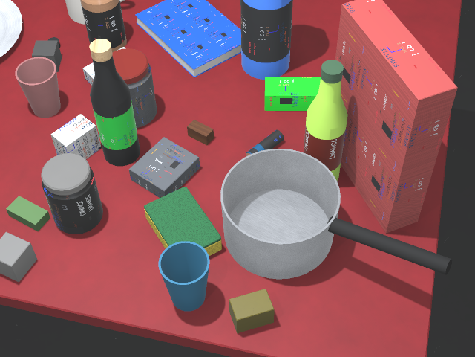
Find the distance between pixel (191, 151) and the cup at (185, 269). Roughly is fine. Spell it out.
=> twenty-five centimetres
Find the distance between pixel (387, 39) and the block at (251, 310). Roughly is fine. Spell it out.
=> forty centimetres
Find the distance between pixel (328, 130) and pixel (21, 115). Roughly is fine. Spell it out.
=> fifty-five centimetres
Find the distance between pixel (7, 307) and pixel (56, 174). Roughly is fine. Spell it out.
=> one hundred nine centimetres
